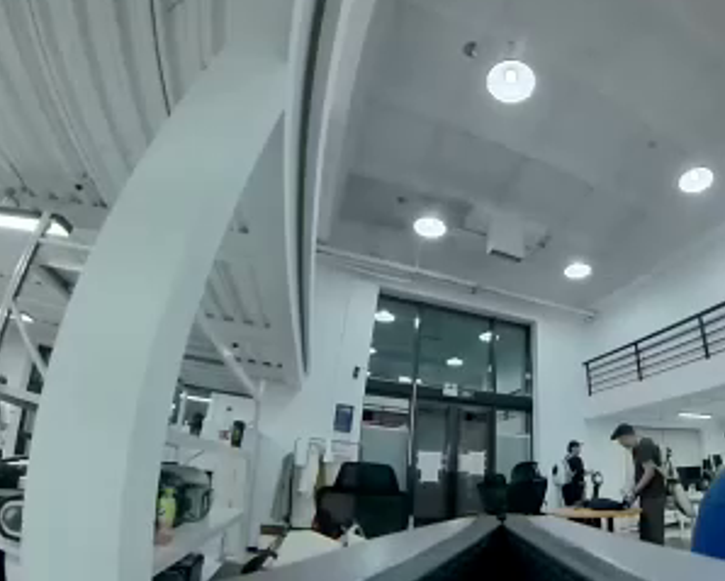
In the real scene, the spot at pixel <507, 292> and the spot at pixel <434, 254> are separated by 171.1 cm, point to point.
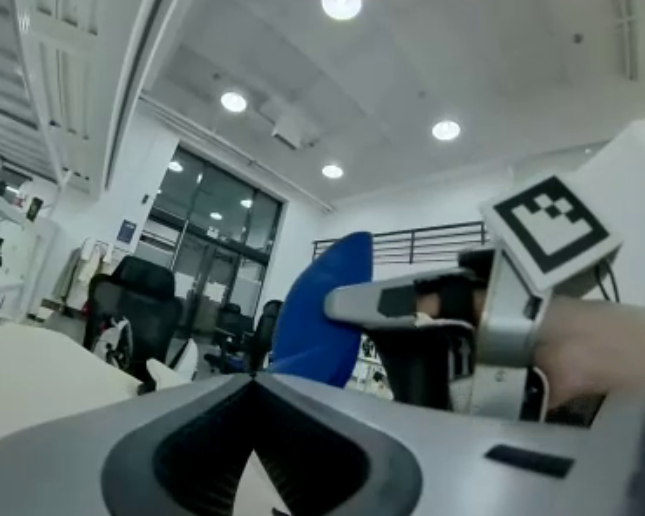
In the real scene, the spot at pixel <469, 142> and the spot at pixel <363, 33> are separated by 335.4 cm, point to point.
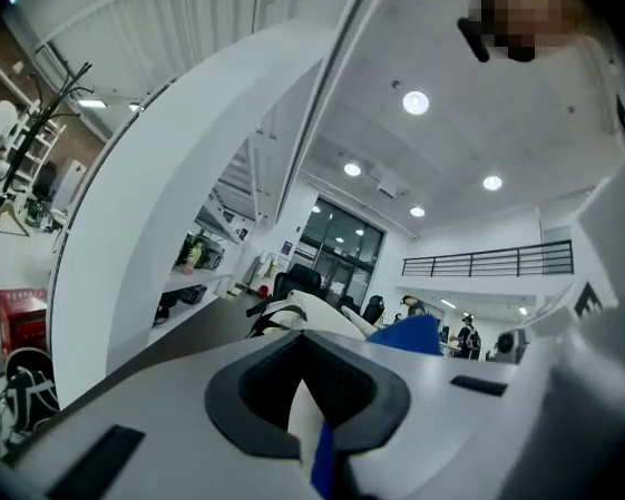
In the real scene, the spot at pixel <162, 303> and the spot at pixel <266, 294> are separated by 456.6 cm, point to point.
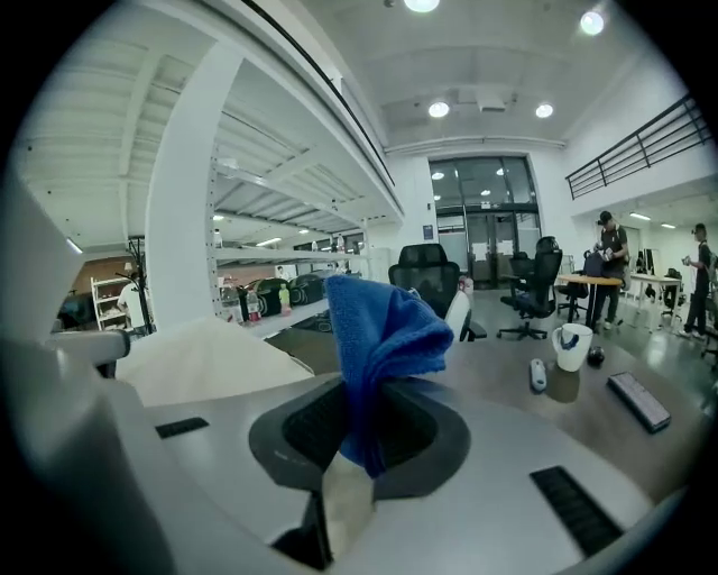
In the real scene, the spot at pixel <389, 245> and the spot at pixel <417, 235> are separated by 95.3 cm, point to point.
